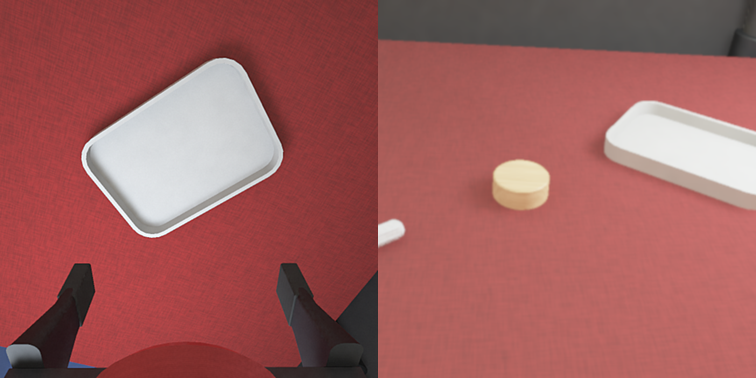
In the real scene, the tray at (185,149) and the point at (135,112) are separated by 71 mm, point to point.
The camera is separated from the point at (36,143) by 330 mm.
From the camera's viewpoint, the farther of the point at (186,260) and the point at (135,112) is the point at (186,260).
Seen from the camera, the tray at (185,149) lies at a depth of 339 mm.
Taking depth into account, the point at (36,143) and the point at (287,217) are 317 mm apart.
